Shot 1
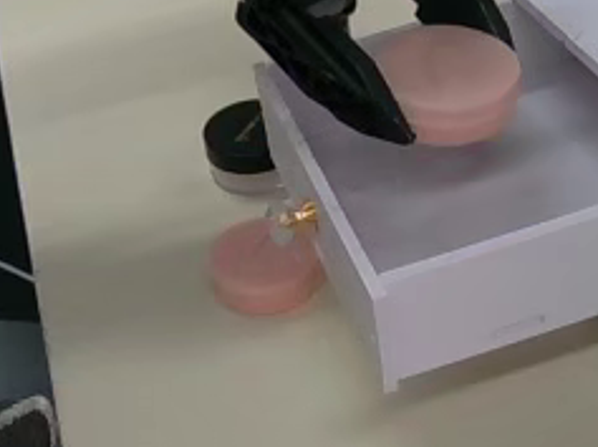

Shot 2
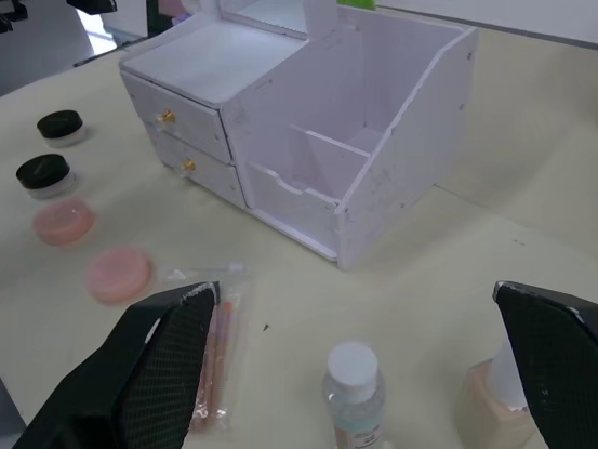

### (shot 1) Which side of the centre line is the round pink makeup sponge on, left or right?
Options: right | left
right

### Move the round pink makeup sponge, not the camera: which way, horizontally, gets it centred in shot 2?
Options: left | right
right

